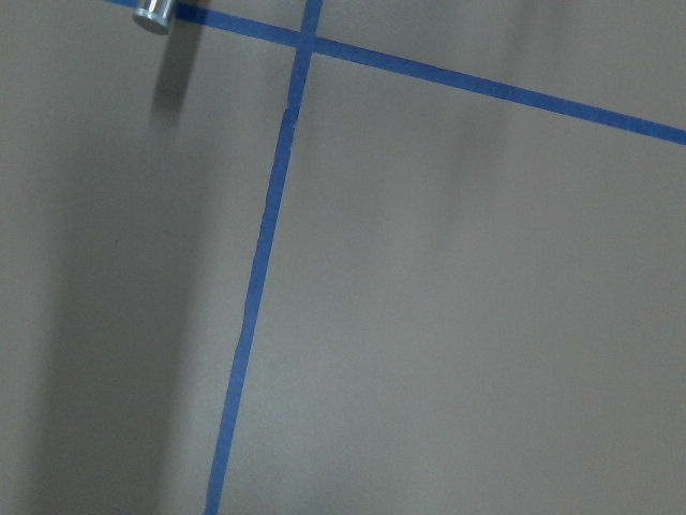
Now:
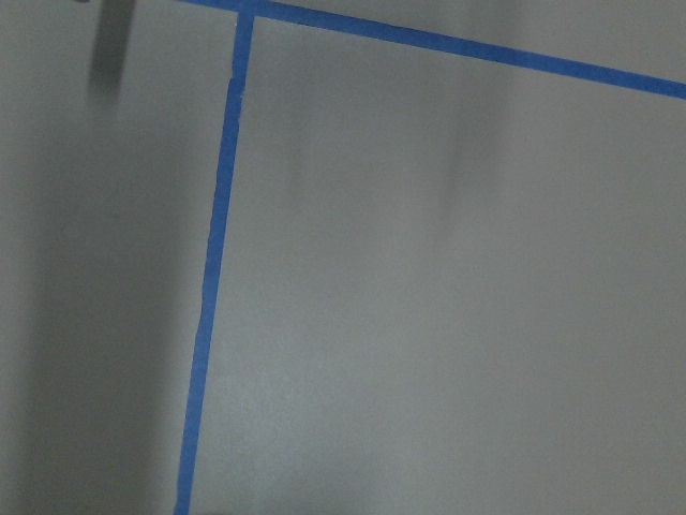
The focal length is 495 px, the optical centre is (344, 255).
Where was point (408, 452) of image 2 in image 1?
[430, 474]
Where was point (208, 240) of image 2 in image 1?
[253, 260]
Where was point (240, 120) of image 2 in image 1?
[291, 148]
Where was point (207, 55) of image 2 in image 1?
[265, 86]
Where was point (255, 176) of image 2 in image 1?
[302, 201]
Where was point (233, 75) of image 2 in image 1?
[287, 106]
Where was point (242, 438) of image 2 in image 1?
[272, 451]
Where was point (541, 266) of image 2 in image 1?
[567, 301]
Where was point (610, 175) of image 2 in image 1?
[635, 218]
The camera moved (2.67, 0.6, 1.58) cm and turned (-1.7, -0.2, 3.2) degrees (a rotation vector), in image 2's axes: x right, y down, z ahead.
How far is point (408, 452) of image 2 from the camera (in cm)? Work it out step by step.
Same point in image 1: (430, 474)
Lens distortion: small
Corrected for the turn = (430, 474) rotated by (1.7, 0.2, -3.2) degrees = (442, 452)
Parallax in x = 442 − 408 = 34 px
Pixels from centre = 442 − 344 = 98 px
Depth = (focal length × move right − pixels from centre × move ahead) / parallax = (495 × 2.67 − 98 × 1.58) / 34 = (1321.65 − 154.84) / 34 = 1166.81 / 34 = 34.3 cm
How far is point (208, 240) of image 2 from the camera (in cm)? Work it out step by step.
Same point in image 1: (253, 260)
Lens distortion: small
Corrected for the turn = (253, 260) rotated by (1.7, 0.2, -3.2) degrees = (255, 250)
Parallax in x = 255 − 208 = 47 px
Pixels from centre = 255 − 344 = -89 px
Depth = (focal length × move right − pixels from centre × move ahead) / parallax = (495 × 2.67 − (-89) × 1.58) / 47 = (1321.65 − (-140.62)) / 47 = 1462.27 / 47 = 31.1 cm
